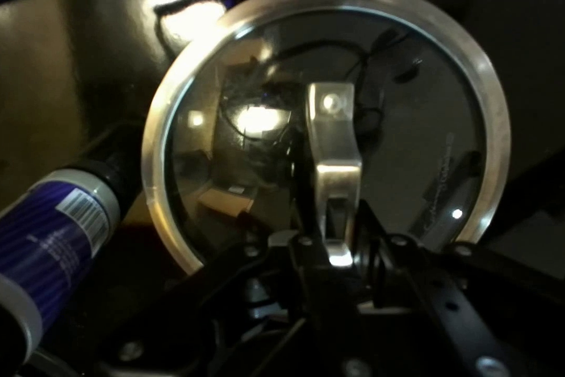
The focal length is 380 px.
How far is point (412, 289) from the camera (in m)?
0.100
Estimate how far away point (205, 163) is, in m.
0.192
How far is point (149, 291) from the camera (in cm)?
24.0
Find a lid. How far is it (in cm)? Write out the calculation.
Location: (227, 126)
Endpoints: (144, 142), (506, 110)
Size in the image = sqrt((506 - 144)^2 + (142 - 110)^2) = 363 px
Physical size: about 17.0 cm
Depth = focal length * physical size / size in the image = 380 * 17.0 / 363 = 17.8 cm
